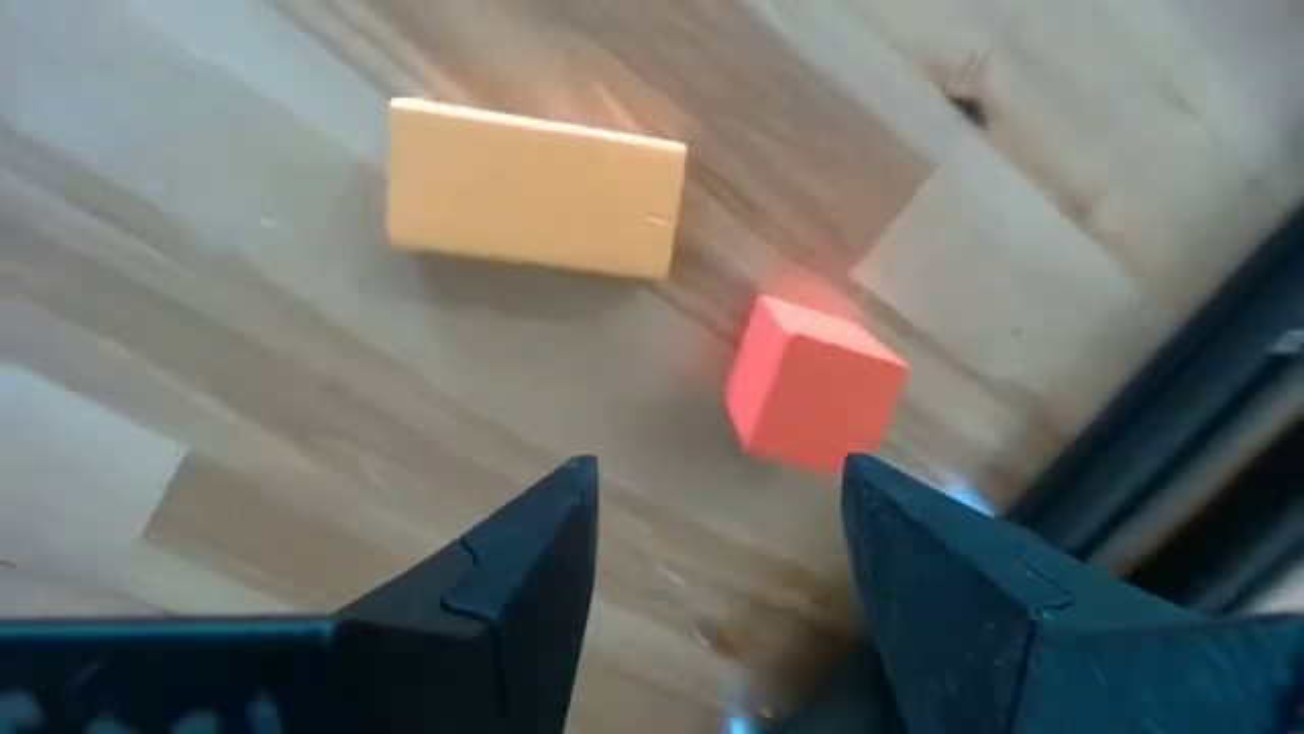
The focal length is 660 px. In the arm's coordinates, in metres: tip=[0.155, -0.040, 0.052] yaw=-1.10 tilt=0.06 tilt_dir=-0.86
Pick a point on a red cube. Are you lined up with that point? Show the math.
Red cube: at (818, 382)
Going straight down, the gripper lands at: (691, 351)
Gap right in the picture ≈ 0.025 m
Gap up in the picture ≈ 0.003 m
Picture right, in the arm's axes = (cos(yaw), sin(yaw)) = (cos(-1.10), sin(-1.10)) = (0.454, -0.891)
Picture up, in the arm's axes = (-sin(yaw), cos(yaw)) = (0.891, 0.454)
Move = gap right × picture right + gap up × picture up = 0.025 × (0.454, -0.891) + 0.003 × (0.891, 0.454) = (0.014, -0.021) m
Target = tip + move = (0.155, -0.040) + (0.014, -0.021) = (0.169, -0.061) m
Length of the move = √(0.014² + (-0.021)²) = 0.025 m
Lined up (within 0.02 m)? 0.025 ≥ 0.02, so no
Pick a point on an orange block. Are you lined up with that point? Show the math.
Orange block: at (534, 188)
Going straight down, the gripper lands at: (691, 351)
Gap right in the picture ≈ -0.035 m
Gap up in the picture ≈ 0.043 m
Picture right, in the arm's axes = (cos(yaw), sin(yaw)) = (cos(-1.10), sin(-1.10)) = (0.454, -0.891)
Picture up, in the arm's axes = (-sin(yaw), cos(yaw)) = (0.891, 0.454)
Move = gap right × picture right + gap up × picture up = -0.035 × (0.454, -0.891) + 0.043 × (0.891, 0.454) = (0.022, 0.051) m
Target = tip + move = (0.155, -0.040) + (0.022, 0.051) = (0.177, 0.011) m
Length of the move = √(0.022² + 0.051²) = 0.056 m
Lined up (within 0.02 m)? 0.056 ≥ 0.02, so no
